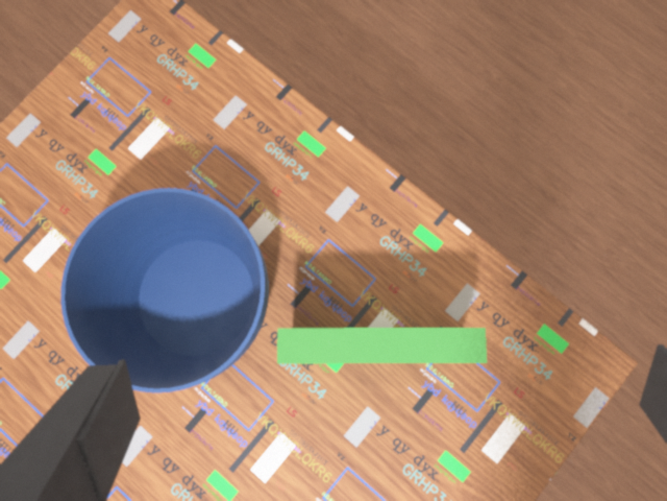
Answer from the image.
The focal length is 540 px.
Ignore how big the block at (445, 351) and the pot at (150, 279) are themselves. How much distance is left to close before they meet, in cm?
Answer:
Around 2.0 centimetres.
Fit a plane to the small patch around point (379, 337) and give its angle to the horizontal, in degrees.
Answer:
Around 0 deg.
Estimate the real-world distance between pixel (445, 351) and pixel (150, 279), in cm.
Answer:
Around 32.6 centimetres.
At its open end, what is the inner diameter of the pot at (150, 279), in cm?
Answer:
Around 17.1 centimetres.
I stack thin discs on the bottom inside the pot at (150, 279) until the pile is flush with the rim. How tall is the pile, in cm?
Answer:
Around 10.9 centimetres.
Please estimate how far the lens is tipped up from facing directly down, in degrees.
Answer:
Around 10 deg.
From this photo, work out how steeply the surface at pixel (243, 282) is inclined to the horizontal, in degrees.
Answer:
Around 0 deg.
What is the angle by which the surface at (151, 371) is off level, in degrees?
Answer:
Around 77 deg.
